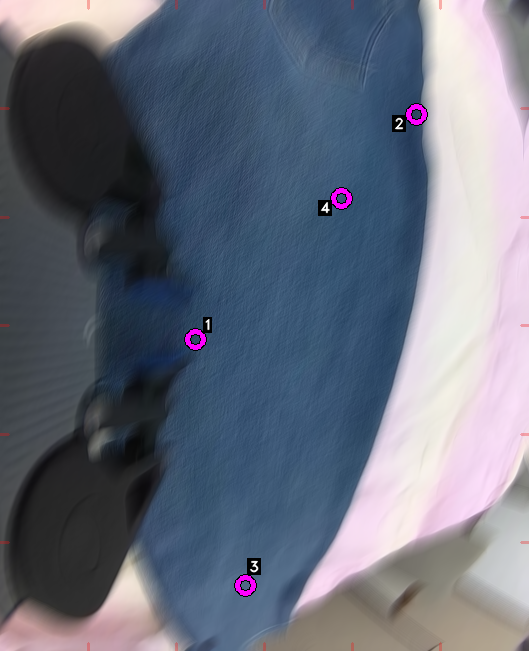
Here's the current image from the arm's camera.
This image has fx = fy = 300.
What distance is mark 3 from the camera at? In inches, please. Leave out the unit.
10.3
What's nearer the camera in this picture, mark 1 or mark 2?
mark 1
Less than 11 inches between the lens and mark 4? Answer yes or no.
yes
